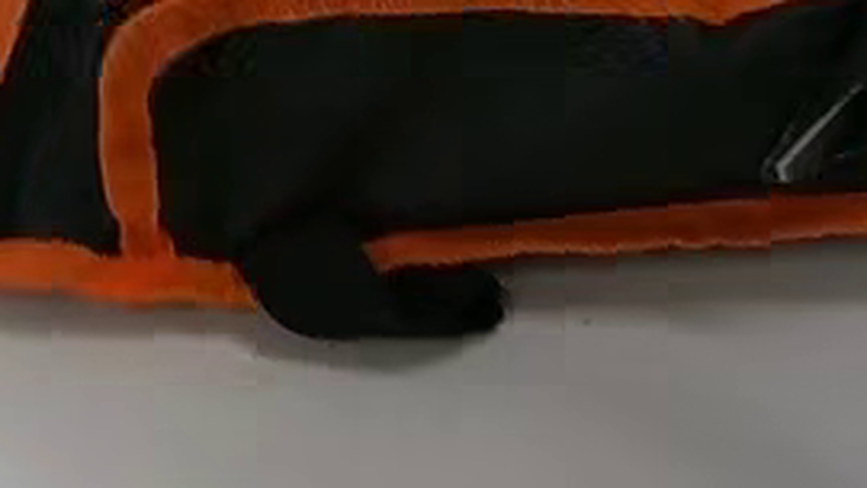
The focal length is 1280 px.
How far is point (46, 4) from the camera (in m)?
0.27
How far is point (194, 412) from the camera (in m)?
0.22
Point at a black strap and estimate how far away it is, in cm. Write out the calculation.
Position in the image: (309, 268)
Edge pixels: (245, 277), (496, 277)
Span in pixels = 496 − 245 = 251 px
Physical span ≈ 4.6 cm
Depth = focal length × physical span ÷ span in pixels = 1280 × 4.6 ÷ 251 = 23.5 cm
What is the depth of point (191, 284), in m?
0.23
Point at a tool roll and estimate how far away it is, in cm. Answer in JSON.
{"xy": [309, 97], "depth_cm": 21.9}
